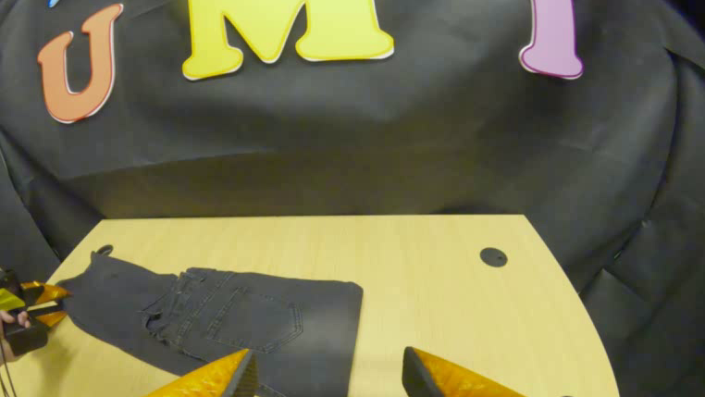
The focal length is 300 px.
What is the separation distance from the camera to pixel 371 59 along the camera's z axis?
16.71 inches

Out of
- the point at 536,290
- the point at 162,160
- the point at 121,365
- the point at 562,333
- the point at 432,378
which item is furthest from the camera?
the point at 162,160

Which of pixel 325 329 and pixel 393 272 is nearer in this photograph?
pixel 325 329

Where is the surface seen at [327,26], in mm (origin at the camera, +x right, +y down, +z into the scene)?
(-30, -309, 394)

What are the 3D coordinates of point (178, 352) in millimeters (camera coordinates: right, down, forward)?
(-237, 231, 303)

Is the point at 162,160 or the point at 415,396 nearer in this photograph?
the point at 415,396

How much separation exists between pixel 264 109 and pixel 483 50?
0.39m

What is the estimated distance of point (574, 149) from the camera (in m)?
0.52

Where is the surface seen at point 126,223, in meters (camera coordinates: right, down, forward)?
(-0.614, 0.056, 0.641)

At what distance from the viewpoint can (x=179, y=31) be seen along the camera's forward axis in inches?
14.88

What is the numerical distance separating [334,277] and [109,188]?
23.77 inches

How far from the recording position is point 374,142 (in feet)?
1.67

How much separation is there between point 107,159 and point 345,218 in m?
0.57

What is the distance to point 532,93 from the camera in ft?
1.47

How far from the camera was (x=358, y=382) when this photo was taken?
0.993 feet

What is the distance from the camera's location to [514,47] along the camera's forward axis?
395mm

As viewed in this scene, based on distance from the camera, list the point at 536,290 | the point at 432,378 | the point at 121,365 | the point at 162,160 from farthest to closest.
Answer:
the point at 162,160 > the point at 536,290 > the point at 121,365 > the point at 432,378

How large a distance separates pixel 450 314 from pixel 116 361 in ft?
1.75

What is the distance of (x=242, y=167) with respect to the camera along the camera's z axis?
538 mm

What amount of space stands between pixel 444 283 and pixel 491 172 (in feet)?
0.90

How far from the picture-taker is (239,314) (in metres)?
0.37

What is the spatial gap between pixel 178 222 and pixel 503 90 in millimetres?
770

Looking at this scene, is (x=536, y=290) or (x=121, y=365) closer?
(x=121, y=365)
